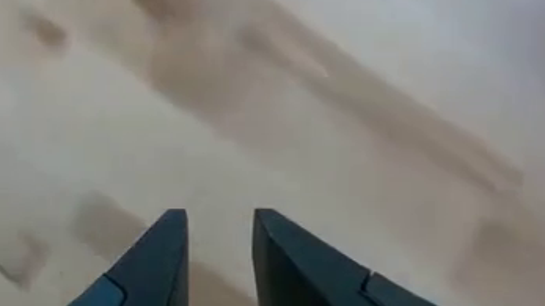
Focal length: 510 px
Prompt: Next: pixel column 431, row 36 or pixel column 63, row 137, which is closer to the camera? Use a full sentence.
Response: Pixel column 431, row 36 and pixel column 63, row 137 differ in depth, and the closer of them is pixel column 63, row 137.

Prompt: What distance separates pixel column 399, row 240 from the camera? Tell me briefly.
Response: The depth of pixel column 399, row 240 is 7.9 inches.

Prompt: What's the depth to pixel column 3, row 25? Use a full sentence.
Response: Pixel column 3, row 25 has a depth from the camera of 7.4 inches.

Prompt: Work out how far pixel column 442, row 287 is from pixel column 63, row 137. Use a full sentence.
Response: The distance of pixel column 442, row 287 from pixel column 63, row 137 is about 5.9 inches.

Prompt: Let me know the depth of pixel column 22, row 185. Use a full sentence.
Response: The distance from the camera to pixel column 22, row 185 is 7.0 inches.

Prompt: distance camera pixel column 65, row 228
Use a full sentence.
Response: Pixel column 65, row 228 lies at roughly 7.0 inches from the camera.

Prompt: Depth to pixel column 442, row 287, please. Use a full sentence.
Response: From where the picture was taken, pixel column 442, row 287 is about 7.9 inches away.

